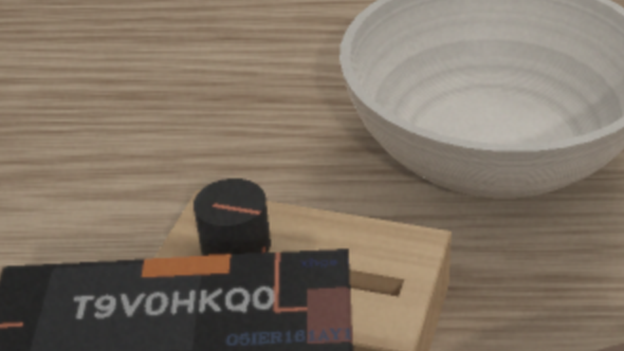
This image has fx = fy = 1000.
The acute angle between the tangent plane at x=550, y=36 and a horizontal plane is 61 deg.
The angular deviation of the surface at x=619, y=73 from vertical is 26 deg.
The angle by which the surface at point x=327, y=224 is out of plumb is 90 deg.
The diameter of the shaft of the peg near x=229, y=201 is 0.018 metres.
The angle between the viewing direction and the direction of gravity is 50 deg.
